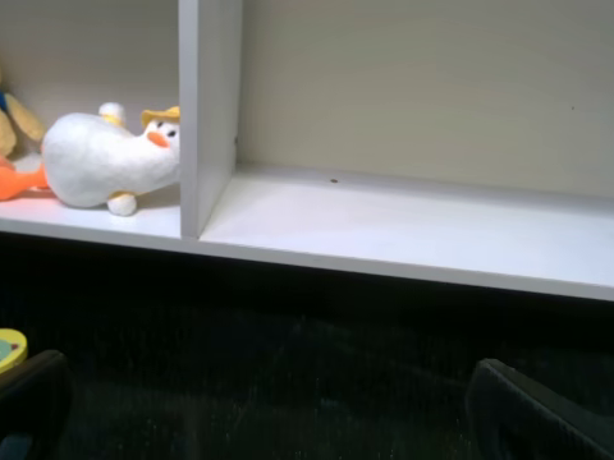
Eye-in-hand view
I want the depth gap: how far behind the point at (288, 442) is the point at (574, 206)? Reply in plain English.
Just about 18.1 cm.
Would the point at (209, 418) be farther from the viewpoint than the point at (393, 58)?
No
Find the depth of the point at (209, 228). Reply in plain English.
The depth is 32.7 cm.
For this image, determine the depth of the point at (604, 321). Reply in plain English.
Roughly 43.2 cm.
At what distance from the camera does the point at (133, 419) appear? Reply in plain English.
Roughly 27.3 cm from the viewpoint.
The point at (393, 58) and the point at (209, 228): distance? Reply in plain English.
It comes to 24.8 cm.
